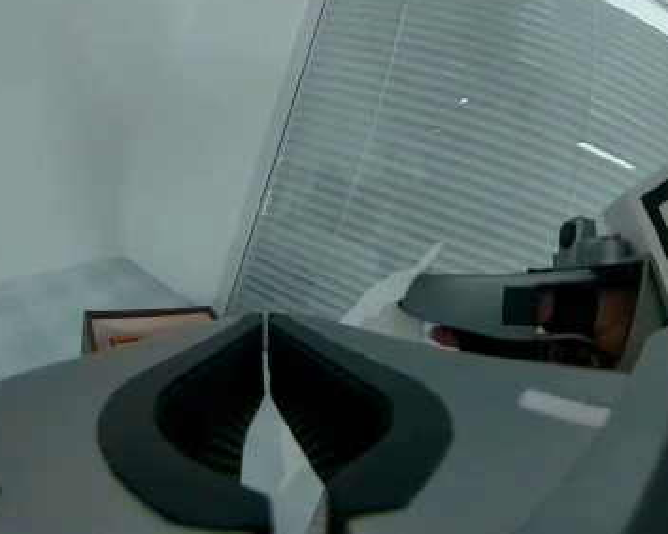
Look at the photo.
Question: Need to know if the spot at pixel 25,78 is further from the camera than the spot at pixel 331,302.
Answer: No

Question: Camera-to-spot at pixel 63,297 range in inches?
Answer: 15.3 inches

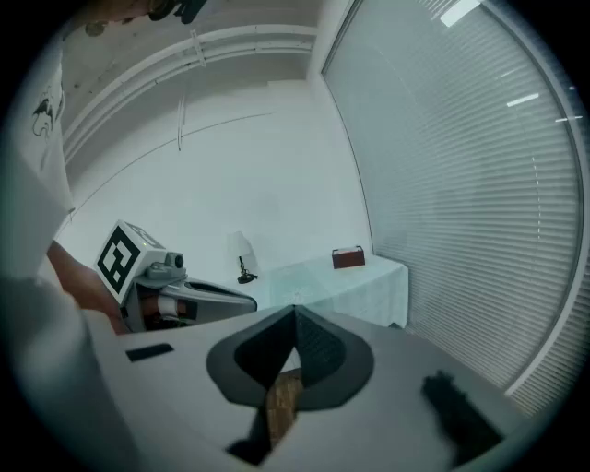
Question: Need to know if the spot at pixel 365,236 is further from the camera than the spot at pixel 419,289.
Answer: Yes

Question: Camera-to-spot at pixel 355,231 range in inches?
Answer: 44.5 inches

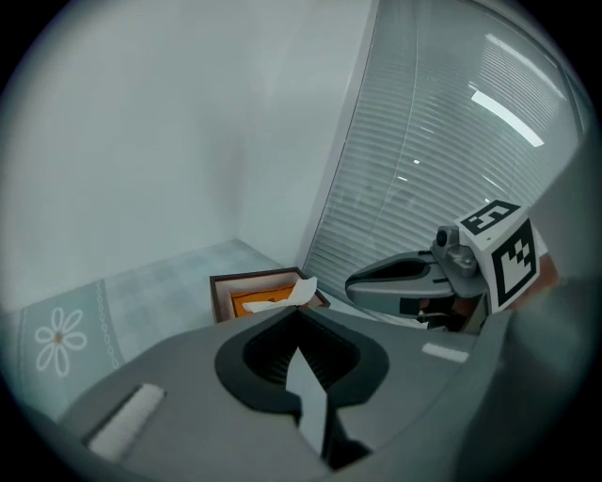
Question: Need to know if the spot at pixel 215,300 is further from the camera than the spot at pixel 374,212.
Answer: No

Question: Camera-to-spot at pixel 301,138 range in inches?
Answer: 14.8 inches

